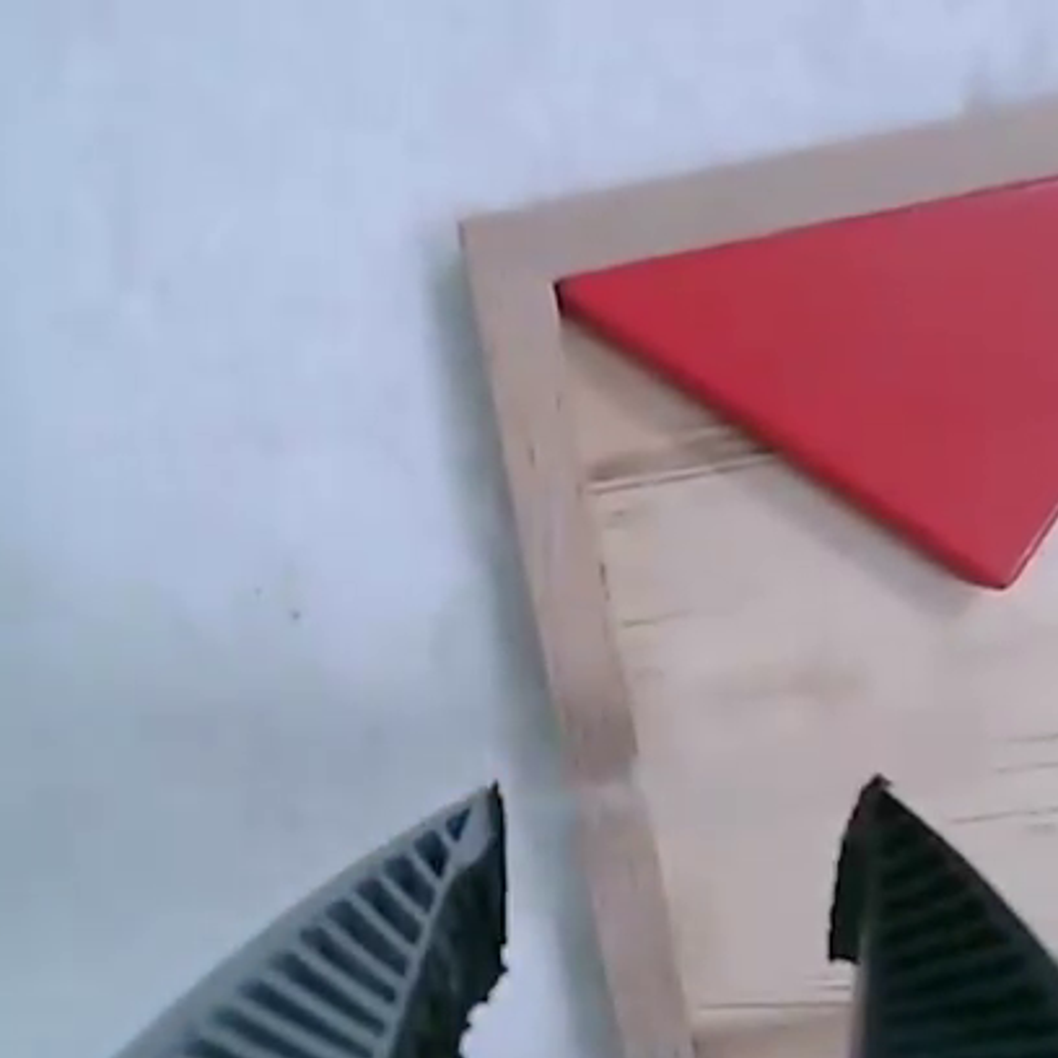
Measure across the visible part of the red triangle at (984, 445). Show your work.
True size ≈ 4.8 cm
Edges: (934, 202), (1012, 581)
Size in pixels = sqrt((1012 - 934)^2 + (581 - 202)^2) = 387 px
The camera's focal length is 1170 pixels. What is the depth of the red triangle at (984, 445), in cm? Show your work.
Depth = focal length * true size / size in pixels = 1170 * 4.8 / 387 = 14.5 cm
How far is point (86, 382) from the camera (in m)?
0.15
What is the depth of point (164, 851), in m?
0.16
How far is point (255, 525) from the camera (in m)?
0.15
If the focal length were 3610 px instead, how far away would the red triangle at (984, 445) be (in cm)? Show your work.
Depth = focal length * true size / size in pixels = 3610 * 4.8 / 387 = 44.8 cm
